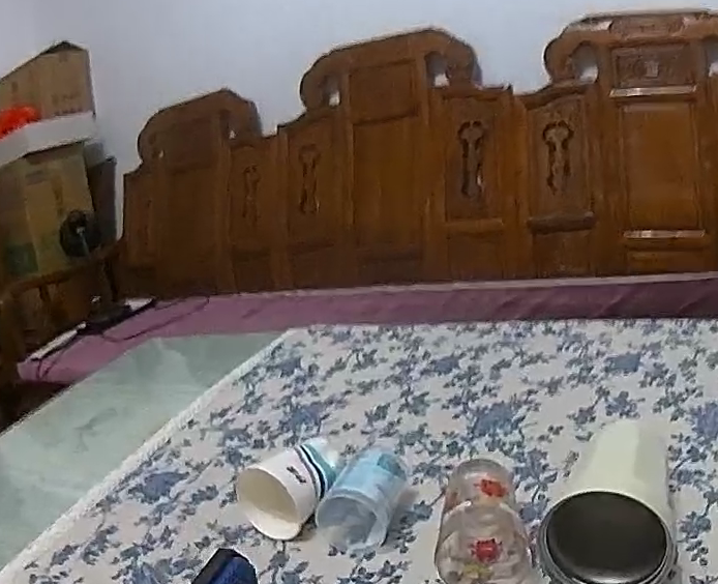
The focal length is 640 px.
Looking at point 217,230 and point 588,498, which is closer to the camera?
point 588,498

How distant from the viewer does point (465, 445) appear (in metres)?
0.604

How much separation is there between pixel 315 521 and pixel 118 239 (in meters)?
2.011

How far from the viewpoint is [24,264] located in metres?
1.982

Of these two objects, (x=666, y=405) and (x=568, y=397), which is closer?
(x=666, y=405)

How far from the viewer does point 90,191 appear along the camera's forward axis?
237.5 centimetres

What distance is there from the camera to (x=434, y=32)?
5.233 ft

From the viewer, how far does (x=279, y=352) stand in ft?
3.259

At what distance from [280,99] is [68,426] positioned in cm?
125.9

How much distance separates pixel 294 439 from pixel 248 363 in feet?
0.946

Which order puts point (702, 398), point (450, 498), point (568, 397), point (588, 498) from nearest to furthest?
point (588, 498) → point (450, 498) → point (702, 398) → point (568, 397)

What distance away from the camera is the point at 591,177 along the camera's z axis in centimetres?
144.4

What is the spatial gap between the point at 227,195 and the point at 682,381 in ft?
5.277

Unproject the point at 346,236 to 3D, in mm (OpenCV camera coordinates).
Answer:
(-38, -153, 1778)

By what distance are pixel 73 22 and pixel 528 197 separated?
196.1cm

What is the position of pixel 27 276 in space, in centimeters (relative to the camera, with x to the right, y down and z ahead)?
(-114.5, -8.7, 197.5)

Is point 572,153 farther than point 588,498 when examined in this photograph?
Yes

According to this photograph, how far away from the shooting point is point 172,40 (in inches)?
79.99

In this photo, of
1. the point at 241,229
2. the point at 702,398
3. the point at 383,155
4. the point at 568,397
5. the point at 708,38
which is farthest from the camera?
the point at 241,229

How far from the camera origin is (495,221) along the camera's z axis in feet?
5.133

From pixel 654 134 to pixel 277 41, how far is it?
44.33 inches

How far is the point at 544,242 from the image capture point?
150.1 centimetres

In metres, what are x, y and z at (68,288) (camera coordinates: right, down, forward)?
(-0.987, -0.041, 1.998)
